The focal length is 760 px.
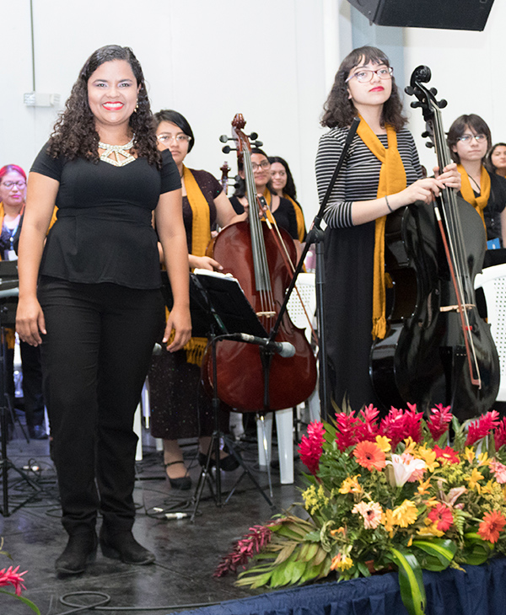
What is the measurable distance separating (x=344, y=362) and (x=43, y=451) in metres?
2.20

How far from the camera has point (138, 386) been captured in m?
2.03

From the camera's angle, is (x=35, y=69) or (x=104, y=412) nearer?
(x=104, y=412)

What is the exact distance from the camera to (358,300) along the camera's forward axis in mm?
2322

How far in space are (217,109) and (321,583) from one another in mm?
5426

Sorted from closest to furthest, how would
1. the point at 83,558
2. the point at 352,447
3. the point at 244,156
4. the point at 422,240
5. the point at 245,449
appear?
the point at 352,447, the point at 83,558, the point at 422,240, the point at 244,156, the point at 245,449

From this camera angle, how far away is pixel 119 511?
2.02m

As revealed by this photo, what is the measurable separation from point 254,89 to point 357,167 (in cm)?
440

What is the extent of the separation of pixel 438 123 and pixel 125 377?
4.09 ft

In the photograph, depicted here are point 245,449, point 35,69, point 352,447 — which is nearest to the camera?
point 352,447

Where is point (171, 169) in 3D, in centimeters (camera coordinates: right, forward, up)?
(-22, 209, 38)

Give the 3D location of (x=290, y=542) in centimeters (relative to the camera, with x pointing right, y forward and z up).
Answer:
(7, 150, -46)

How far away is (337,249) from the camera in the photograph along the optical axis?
238 centimetres

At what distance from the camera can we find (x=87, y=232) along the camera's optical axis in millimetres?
1910

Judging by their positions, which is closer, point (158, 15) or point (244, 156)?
point (244, 156)

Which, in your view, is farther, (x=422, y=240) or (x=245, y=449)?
(x=245, y=449)

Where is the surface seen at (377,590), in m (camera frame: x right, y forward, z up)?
(0.23, 1.38, -0.51)

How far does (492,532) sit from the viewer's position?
144cm

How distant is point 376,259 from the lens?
2287 mm

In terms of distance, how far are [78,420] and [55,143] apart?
0.71 meters

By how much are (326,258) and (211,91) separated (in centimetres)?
431

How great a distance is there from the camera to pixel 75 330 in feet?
6.27

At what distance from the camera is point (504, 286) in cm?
266
